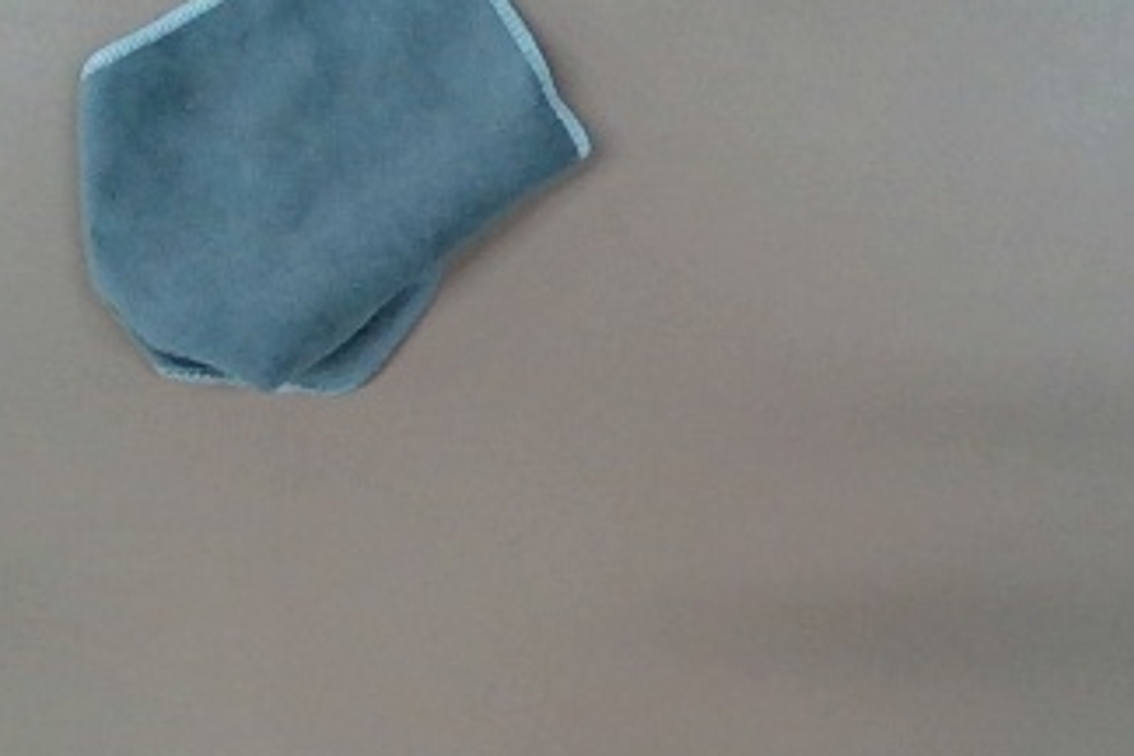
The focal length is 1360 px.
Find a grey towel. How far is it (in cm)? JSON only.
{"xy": [337, 113], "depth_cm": 53.4}
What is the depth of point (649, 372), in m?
0.569
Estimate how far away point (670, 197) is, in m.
0.550
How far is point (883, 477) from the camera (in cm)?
58.3
